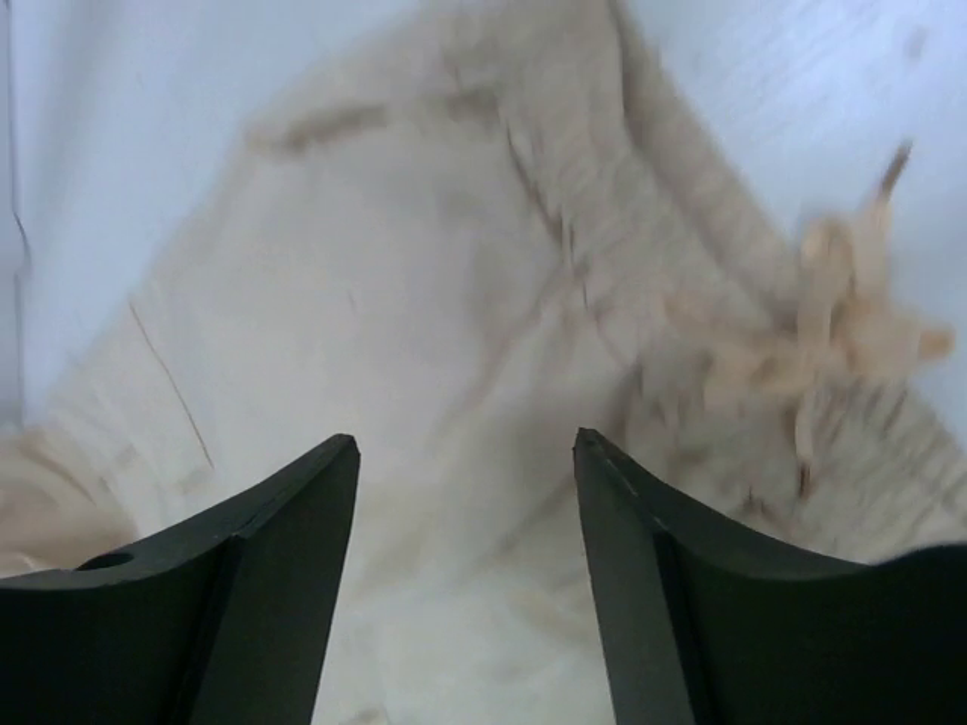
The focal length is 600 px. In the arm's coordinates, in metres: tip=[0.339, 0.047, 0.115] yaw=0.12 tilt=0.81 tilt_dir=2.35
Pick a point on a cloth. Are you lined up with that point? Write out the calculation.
Cloth: pixel (434, 252)
Spot straight below the gripper: (601, 364)
Error right in the picture ≈ -0.073 m
Error up in the picture ≈ 0.039 m
Picture right, in the arm's axes = (cos(yaw), sin(yaw)) = (cos(0.12), sin(0.12)) = (0.993, 0.120)
Picture up, in the arm's axes = (-sin(yaw), cos(yaw)) = (-0.120, 0.993)
Move = error right × picture right + error up × picture up = -0.073 × (0.993, 0.120) + 0.039 × (-0.120, 0.993) = (-0.077, 0.030) m
Target = tip + move = (0.339, 0.047) + (-0.077, 0.030) = (0.262, 0.077) m
Length of the move = √((-0.077)² + 0.030²) = 0.083 m
Lined up (within 0.02 m)? 0.083 ≥ 0.02, so no
